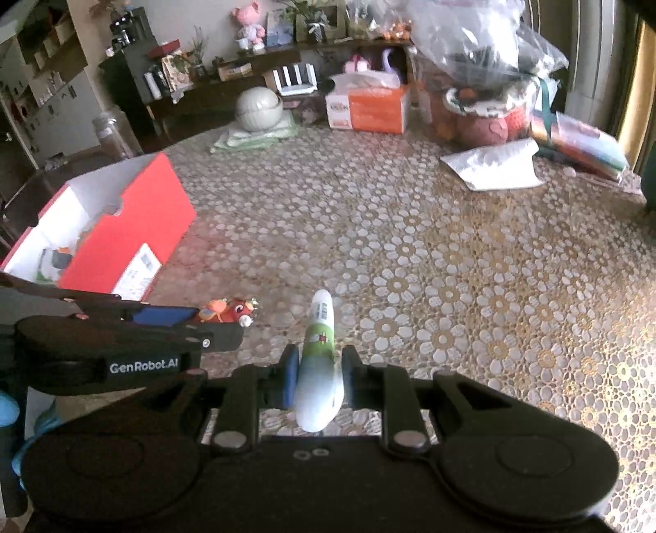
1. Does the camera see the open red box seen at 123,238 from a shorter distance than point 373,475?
No
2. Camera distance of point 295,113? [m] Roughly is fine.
0.55 meters
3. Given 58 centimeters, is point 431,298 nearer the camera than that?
Yes
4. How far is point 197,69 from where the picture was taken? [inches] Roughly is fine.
72 inches
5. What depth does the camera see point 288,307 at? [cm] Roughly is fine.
28 centimeters
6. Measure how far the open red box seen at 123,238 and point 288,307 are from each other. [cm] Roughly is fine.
20 centimeters
